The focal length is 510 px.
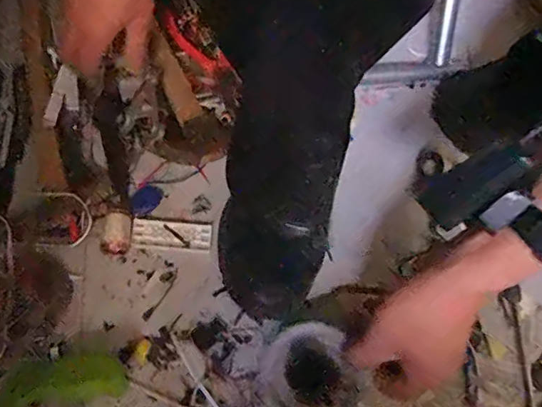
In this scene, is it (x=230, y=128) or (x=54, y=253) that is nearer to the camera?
(x=54, y=253)

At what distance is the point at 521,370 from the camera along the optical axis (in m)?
0.524

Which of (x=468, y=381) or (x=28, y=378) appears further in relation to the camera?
(x=468, y=381)

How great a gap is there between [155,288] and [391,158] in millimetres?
311

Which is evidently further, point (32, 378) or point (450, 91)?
point (450, 91)

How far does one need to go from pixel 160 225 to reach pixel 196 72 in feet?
0.675

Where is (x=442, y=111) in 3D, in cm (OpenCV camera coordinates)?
(18.4, -10.2, 62.0)

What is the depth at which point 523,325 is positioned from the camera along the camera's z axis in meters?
0.551

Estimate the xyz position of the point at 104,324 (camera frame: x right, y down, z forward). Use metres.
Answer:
(-0.168, 0.121, 0.479)

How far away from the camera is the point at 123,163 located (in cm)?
57.0

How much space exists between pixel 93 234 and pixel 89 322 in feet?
0.308

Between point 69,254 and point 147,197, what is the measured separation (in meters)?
0.104

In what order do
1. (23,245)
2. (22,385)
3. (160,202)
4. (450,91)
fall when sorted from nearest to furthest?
(22,385) → (23,245) → (160,202) → (450,91)

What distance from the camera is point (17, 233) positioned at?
1.594 ft

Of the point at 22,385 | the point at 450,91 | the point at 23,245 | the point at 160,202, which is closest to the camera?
the point at 22,385

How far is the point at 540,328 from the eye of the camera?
552 millimetres

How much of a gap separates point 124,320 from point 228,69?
0.328m

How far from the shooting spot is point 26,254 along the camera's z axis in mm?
483

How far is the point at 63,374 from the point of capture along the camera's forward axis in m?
0.446

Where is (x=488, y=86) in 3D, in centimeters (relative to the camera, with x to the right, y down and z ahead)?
(22.5, -12.5, 60.6)

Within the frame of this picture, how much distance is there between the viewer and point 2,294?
45.9 centimetres

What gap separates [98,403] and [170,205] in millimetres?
217

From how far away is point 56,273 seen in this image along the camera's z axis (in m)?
0.487
